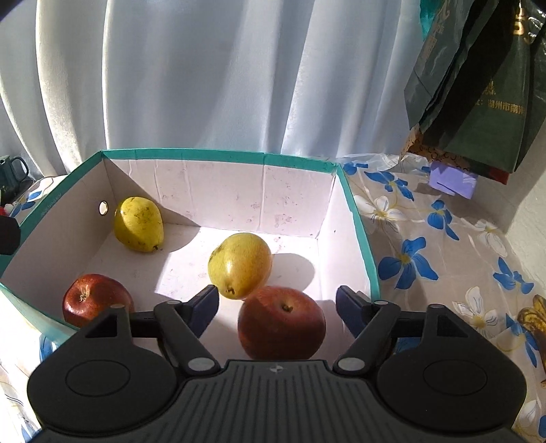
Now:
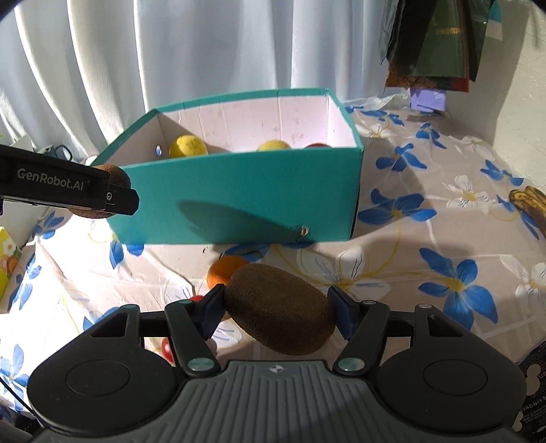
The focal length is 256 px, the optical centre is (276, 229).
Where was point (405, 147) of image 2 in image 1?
[415, 242]
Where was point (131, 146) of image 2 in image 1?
[61, 211]
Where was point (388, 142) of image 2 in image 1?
[395, 231]
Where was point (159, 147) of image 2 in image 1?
[104, 204]
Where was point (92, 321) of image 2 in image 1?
[30, 432]
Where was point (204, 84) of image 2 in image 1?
[179, 112]
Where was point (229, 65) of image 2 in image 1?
[213, 92]
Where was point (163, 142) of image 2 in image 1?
[112, 197]
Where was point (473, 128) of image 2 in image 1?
[488, 209]
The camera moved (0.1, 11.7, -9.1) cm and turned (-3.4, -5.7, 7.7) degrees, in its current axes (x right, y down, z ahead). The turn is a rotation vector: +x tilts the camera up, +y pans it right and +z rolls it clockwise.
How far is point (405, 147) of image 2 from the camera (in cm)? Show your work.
In image 1: (415, 242)
Lens distortion: too large to triangulate
Depth by eye ≈ 39.8 cm
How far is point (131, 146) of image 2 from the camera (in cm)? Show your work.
In image 1: (61, 211)
Lens distortion: too large to triangulate
Depth by eye ≈ 30.9 cm
